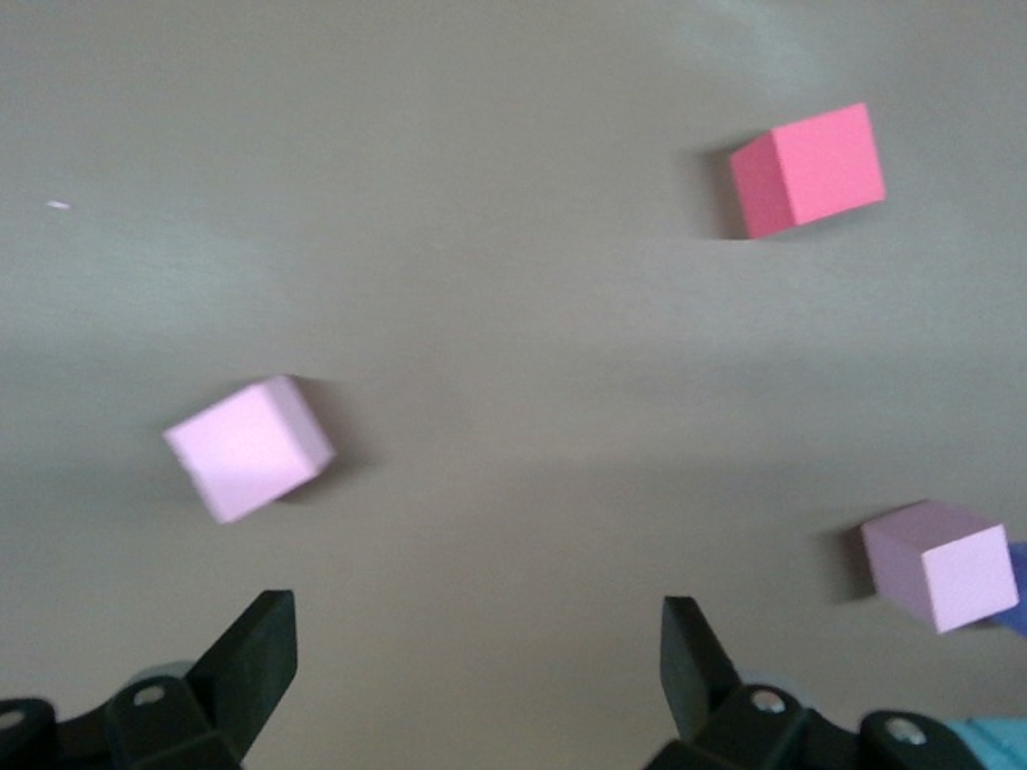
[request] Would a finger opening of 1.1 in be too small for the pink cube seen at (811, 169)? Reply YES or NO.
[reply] YES
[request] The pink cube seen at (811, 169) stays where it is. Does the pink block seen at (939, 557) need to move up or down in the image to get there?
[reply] up
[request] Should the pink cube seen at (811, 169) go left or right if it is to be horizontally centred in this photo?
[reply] left
